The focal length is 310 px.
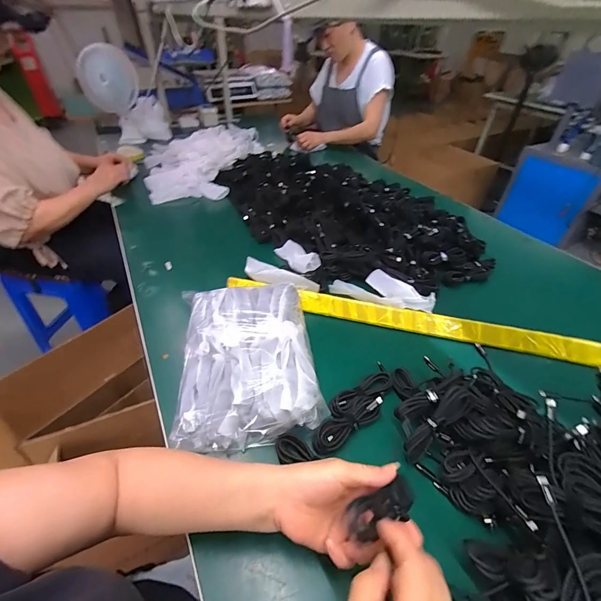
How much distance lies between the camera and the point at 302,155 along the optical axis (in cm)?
107.8

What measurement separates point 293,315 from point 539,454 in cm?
37.4

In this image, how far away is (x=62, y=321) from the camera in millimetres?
1278

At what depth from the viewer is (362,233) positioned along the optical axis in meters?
0.736

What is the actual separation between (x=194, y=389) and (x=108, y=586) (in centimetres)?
22.2

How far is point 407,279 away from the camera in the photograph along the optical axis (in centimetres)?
65.0

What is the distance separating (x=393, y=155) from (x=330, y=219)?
212.6 cm

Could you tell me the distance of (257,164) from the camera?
1040 mm

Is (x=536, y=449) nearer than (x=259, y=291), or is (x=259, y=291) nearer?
(x=536, y=449)

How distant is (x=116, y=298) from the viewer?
1.294 meters

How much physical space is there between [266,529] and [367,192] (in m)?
0.807

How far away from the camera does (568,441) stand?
36.6 centimetres

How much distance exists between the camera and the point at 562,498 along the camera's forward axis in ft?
1.041

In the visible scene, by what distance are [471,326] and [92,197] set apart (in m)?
0.987

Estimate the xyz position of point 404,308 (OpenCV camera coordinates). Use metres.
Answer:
(0.200, 0.016, 0.592)

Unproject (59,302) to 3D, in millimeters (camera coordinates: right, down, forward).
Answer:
(-968, 10, 1233)

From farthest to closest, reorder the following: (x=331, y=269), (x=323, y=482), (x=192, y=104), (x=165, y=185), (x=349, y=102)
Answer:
(x=192, y=104)
(x=349, y=102)
(x=165, y=185)
(x=331, y=269)
(x=323, y=482)

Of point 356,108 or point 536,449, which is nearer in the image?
point 536,449

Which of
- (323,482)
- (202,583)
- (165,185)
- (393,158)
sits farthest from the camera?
(393,158)

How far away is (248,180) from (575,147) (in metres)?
2.159

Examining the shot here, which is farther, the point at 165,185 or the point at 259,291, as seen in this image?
the point at 165,185

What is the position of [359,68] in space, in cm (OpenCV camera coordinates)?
(25.2, -98.7, 131.1)

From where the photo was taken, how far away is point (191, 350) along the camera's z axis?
0.475m
